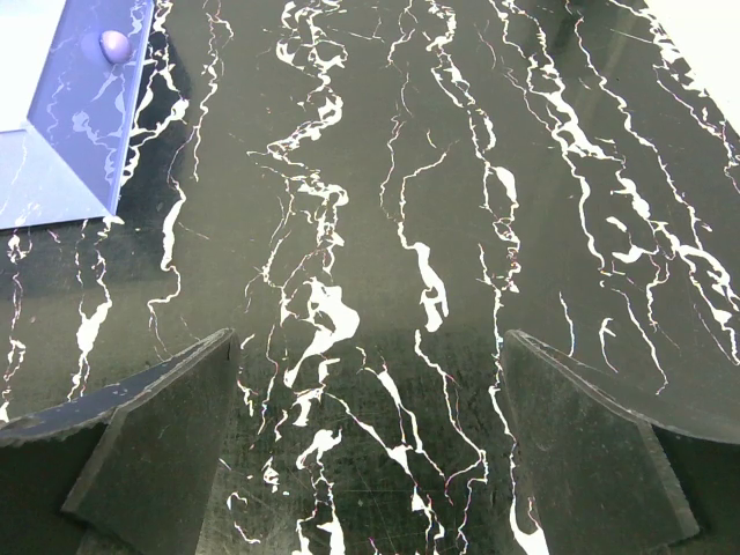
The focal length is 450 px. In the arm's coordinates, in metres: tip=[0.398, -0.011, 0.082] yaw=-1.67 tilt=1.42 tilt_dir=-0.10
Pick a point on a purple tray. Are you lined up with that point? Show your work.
Purple tray: pixel (67, 101)
Where the gripper would land if lowered vertically: (378, 403)
Gap right in the picture ≈ -0.158 m
Gap up in the picture ≈ 0.144 m
Picture right, in the arm's axes = (cos(yaw), sin(yaw)) = (cos(-1.67), sin(-1.67)) = (-0.099, -0.995)
Picture up, in the arm's axes = (-sin(yaw), cos(yaw)) = (0.995, -0.099)
Move = gap right × picture right + gap up × picture up = -0.158 × (-0.099, -0.995) + 0.144 × (0.995, -0.099) = (0.159, 0.143) m
Goal = tip + move = (0.398, -0.011) + (0.159, 0.143) = (0.557, 0.132) m
Length of the move = √(0.159² + 0.143²) = 0.214 m
Lined up (within 0.02 m)? 0.214 ≥ 0.02, so no
